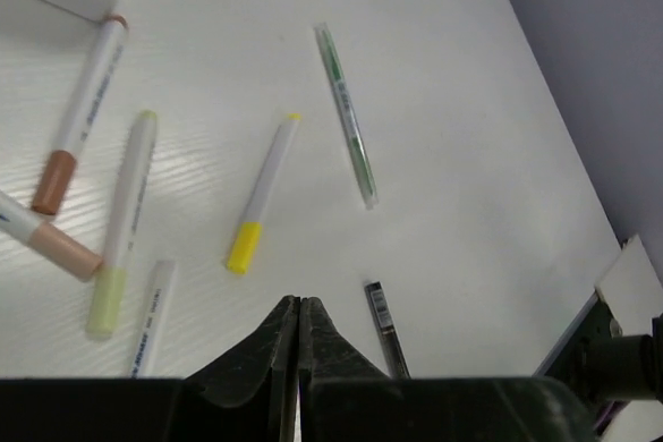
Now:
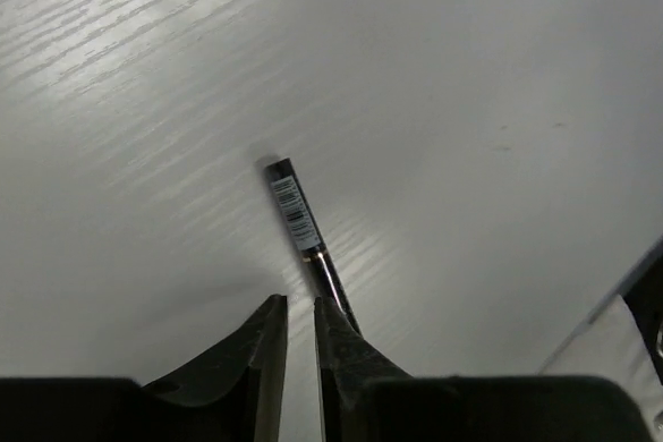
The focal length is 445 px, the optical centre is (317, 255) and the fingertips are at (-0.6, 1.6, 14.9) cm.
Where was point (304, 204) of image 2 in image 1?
[386, 304]
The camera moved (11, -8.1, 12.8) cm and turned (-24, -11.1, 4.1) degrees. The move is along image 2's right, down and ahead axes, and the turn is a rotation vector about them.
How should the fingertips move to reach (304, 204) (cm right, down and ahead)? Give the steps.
Match in image 1: (386, 304)
Lens distortion: small
Without the rotation = (386, 304) rotated by (24, 11.1, -4.1) degrees = (482, 101)
Shift in x = 482 - 304 = 178 px
Pixels from centre = 482 - 317 = 165 px
Depth = (focal length · move right - pixels from centre · move ahead) / shift = (445 · 11 - 165 · 12.8) / 178 = (4895 - 2112) / 178 = 2783 / 178 = 15.6 cm
Right of the camera = (x - centre x) · depth / focal length = (304 - 317) · 15.6 / 445 = -0.5 cm
Down from the camera = (y - centre y) · depth / focal length = (204 - 255) · 15.6 / 445 = -1.8 cm
Offset = (right, down, depth) - fingertips = (-0.5, -1.8, 15.6) - (-0.6, 1.6, 14.9) = (0.1, -3.4, 0.7) cm
Is that point where the fingertips would close? no
